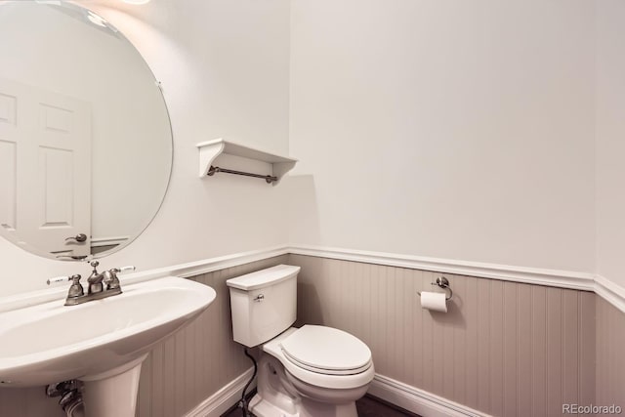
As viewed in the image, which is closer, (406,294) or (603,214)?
(603,214)

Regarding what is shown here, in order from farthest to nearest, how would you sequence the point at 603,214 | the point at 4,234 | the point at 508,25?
the point at 508,25
the point at 603,214
the point at 4,234

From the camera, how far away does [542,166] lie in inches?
44.9

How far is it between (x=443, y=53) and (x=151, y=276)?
5.93 ft

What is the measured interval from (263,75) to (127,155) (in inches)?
39.6

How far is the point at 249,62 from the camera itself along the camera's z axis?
1583mm

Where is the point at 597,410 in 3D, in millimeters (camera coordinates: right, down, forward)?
(1170, 831, 1048)

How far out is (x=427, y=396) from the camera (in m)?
1.38

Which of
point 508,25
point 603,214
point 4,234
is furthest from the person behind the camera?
point 508,25

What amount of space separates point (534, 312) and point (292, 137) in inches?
66.6

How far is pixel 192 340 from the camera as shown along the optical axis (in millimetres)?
1242

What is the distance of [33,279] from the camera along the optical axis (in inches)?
32.4

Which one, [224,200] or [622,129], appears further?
[224,200]

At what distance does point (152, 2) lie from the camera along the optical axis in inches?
43.6

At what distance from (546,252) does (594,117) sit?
1.93 feet

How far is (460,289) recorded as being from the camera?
1.31m

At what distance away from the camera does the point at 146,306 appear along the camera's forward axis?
97 cm

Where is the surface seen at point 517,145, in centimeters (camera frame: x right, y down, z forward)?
(95, -29, 119)

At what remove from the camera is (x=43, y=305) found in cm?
82

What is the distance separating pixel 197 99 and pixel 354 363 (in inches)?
58.0

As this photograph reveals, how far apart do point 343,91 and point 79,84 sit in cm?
132

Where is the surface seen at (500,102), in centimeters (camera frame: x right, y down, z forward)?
(90, -51, 122)
